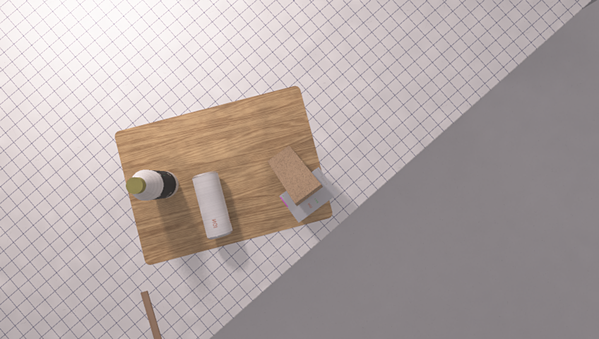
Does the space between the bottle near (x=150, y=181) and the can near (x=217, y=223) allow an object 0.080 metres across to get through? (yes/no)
no
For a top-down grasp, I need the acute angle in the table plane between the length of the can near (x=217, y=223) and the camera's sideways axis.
approx. 75°
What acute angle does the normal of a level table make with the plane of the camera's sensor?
approx. 88°
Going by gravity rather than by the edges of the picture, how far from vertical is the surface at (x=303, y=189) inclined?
approx. 40°
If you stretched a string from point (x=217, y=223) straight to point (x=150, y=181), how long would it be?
approx. 0.151 metres
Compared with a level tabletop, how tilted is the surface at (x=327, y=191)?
approx. 0°
